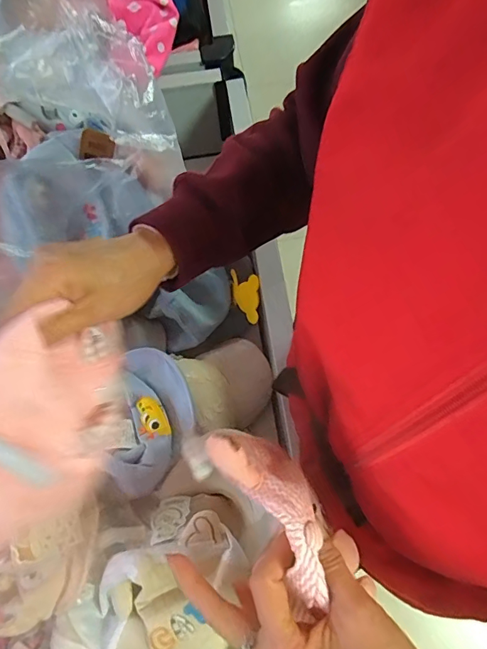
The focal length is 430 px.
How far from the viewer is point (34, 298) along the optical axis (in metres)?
0.486

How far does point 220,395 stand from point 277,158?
12.42 inches

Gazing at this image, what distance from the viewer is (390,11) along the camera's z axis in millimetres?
196

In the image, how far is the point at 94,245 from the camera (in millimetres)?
298

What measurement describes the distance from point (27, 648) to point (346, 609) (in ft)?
1.454

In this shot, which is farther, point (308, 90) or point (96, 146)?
point (96, 146)

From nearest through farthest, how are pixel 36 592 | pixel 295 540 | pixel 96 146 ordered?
pixel 295 540 < pixel 36 592 < pixel 96 146

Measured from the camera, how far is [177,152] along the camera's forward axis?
48.2 cm

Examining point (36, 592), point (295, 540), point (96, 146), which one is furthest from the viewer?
point (96, 146)

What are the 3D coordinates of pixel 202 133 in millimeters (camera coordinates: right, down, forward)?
(-74, -344, 773)

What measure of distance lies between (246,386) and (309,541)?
366mm

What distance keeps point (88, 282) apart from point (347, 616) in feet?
0.800

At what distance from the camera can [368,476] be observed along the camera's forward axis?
0.266 m

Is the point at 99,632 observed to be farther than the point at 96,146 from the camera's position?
No

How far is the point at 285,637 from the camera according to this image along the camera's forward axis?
8.82 inches

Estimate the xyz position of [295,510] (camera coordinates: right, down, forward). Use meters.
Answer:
(0.030, 0.107, 0.248)

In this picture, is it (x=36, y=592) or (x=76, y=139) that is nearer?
(x=36, y=592)

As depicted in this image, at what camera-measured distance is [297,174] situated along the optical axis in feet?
1.191

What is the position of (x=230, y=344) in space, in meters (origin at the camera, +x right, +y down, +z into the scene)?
(-0.020, 0.029, 0.623)

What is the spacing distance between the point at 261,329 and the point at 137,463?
0.243 m

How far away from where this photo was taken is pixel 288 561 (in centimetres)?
25.0

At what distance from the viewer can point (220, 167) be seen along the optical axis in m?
0.345

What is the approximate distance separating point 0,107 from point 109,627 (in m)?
0.603
